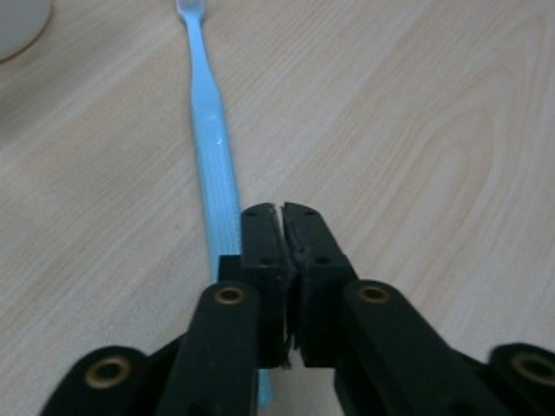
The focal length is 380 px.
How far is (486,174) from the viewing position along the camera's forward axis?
15.1cm

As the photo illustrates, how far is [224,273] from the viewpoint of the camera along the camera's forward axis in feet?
0.268

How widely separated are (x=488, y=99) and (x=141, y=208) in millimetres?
150

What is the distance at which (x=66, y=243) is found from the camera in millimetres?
118

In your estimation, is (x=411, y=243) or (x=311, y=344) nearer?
(x=311, y=344)

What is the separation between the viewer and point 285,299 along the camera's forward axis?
0.076 metres

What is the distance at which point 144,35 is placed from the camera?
6.32 inches

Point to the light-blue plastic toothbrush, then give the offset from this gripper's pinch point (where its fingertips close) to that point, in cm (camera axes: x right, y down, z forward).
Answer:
(215, 148), offset (-2.3, -2.9, 2.2)

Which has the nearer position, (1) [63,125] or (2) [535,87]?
(1) [63,125]

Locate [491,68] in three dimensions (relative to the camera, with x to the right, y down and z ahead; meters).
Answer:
(0.096, -0.063, 0.176)

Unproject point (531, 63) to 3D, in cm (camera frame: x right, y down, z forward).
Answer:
(11.6, -6.6, 18.1)

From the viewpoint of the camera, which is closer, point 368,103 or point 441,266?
point 441,266

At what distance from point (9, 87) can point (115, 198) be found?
6.9 centimetres

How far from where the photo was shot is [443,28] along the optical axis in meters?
0.184

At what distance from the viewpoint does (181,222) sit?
4.98 inches

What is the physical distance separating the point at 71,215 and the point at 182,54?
0.083m

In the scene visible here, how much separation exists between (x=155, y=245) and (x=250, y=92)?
7.4cm

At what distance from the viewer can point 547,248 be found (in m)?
0.140
